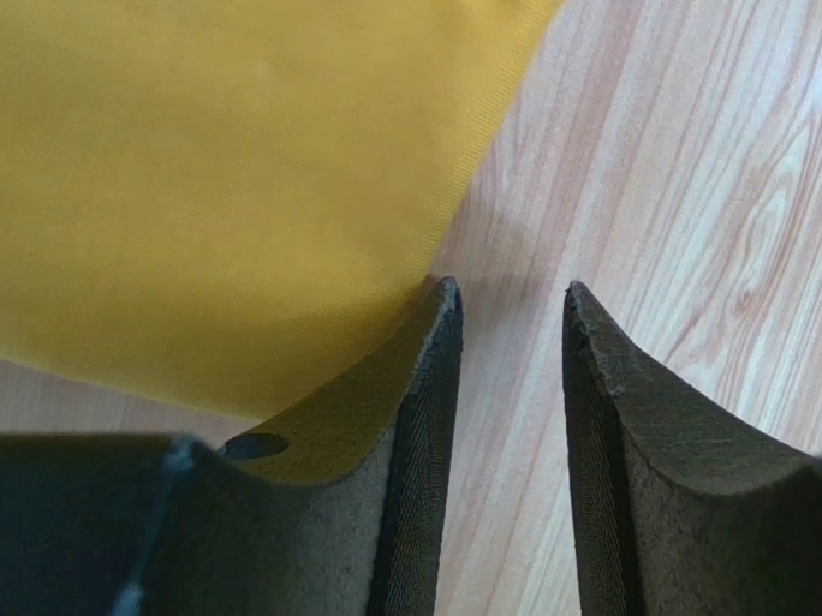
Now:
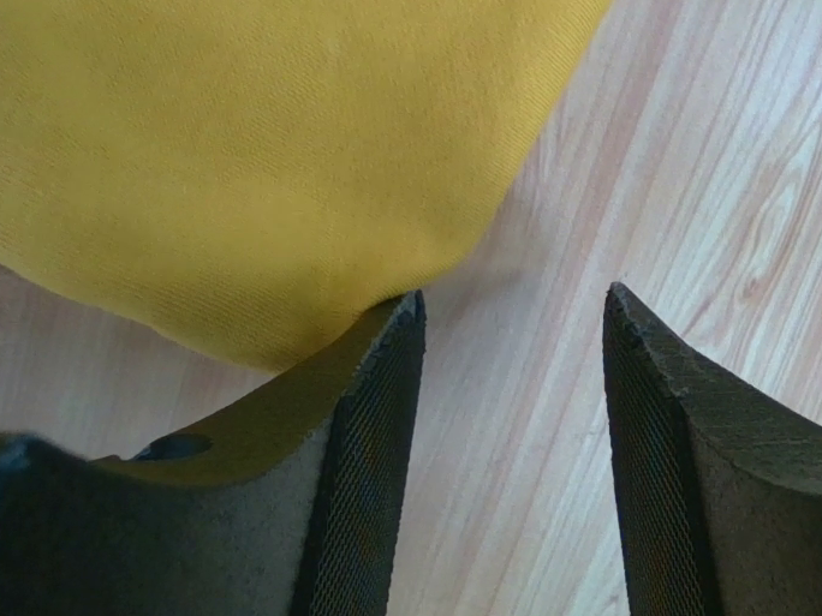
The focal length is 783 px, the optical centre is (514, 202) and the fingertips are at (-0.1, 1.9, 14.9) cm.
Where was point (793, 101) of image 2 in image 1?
[777, 100]
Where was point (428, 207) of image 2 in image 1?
[368, 227]
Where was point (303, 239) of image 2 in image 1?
[238, 253]
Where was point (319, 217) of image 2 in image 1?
[254, 231]
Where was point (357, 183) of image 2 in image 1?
[294, 206]
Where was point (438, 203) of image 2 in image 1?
[378, 224]
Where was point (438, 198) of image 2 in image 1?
[378, 219]
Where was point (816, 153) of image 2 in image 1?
[808, 154]
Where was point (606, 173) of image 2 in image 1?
[571, 181]
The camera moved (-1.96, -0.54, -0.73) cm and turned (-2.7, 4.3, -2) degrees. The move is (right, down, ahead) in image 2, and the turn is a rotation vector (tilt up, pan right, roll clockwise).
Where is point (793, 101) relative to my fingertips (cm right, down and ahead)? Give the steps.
Match in image 1: (777, 100)
Lens distortion: small
With the camera's turn undone = (777, 100) rotated by (2.7, -4.3, 2) degrees = (719, 73)
Disparity in x = 719 − 793 = -74 px
Pixels from centre = 719 − 514 = 205 px
Depth = (focal length × move right − pixels from centre × move ahead) ÷ disparity = (783 × (-1.96) − 205 × (-0.73)) ÷ (-74) = (-1534.68 − (-149.65)) ÷ (-74) = -1385.03 ÷ (-74) = 18.7 cm
Right of the camera = (x − centre x) × depth ÷ focal length = (793 − 514) × 18.7 ÷ 783 = 6.7 cm
Down from the camera = (y − centre y) × depth ÷ focal length = (101 − 202) × 18.7 ÷ 783 = -2.4 cm
From the fingertips = (right, down, depth) − fingertips = (6.7, -2.4, 18.7) − (-0.1, 1.9, 14.9) = (6.8, -4.3, 3.8) cm
If I closed now, would that point be between the fingertips? no
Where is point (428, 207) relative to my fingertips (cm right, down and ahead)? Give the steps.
Match in image 1: (368, 227)
Lens distortion: small
With the camera's turn undone = (368, 227) rotated by (2.7, -4.3, 2) degrees = (306, 184)
Disparity in x = 306 − 428 = -122 px
Pixels from centre = 306 − 514 = -208 px
Depth = (focal length × move right − pixels from centre × move ahead) ÷ disparity = (783 × (-1.96) − (-208) × (-0.73)) ÷ (-122) = (-1534.68 − 151.84) ÷ (-122) = -1686.52 ÷ (-122) = 13.8 cm
Right of the camera = (x − centre x) × depth ÷ focal length = (428 − 514) × 13.8 ÷ 783 = -1.5 cm
Down from the camera = (y − centre y) × depth ÷ focal length = (207 − 202) × 13.8 ÷ 783 = 0.1 cm
From the fingertips = (right, down, depth) − fingertips = (-1.5, 0.1, 13.8) − (-0.1, 1.9, 14.9) = (-1.4, -1.8, -1.1) cm
If I closed now, would that point be between the fingertips? no
